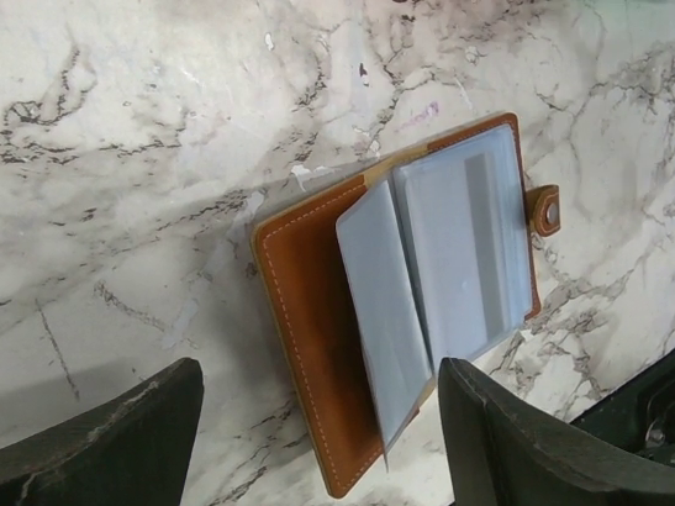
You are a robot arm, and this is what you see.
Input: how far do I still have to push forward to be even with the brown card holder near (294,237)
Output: Approximately 4.0 centimetres.
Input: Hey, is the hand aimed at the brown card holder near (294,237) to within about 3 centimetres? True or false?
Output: True.
